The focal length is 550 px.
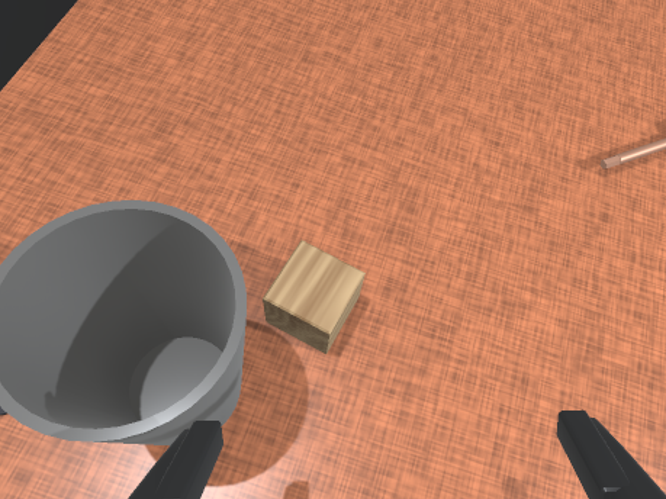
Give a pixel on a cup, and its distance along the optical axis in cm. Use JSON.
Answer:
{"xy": [115, 325], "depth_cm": 21.1}

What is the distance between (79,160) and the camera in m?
0.285

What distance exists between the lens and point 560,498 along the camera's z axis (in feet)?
0.740

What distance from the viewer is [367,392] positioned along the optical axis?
0.242 meters

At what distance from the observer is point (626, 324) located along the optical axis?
262mm

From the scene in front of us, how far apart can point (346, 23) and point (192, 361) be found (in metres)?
0.222

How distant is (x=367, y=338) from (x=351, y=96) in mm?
143

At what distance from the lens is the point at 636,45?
0.350 m

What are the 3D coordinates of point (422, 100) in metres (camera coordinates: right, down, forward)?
(0.053, -0.086, 0.317)

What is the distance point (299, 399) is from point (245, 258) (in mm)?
72

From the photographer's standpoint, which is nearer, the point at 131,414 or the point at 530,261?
the point at 131,414

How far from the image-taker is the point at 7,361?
15.2cm

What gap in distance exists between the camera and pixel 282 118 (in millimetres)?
305

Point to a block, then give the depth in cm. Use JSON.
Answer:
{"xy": [312, 296], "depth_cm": 22.7}

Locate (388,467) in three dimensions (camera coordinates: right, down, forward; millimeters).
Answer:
(23, 91, 228)

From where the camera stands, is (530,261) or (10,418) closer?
(10,418)

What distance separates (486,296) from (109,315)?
0.545ft

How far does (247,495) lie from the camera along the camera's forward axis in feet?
0.727
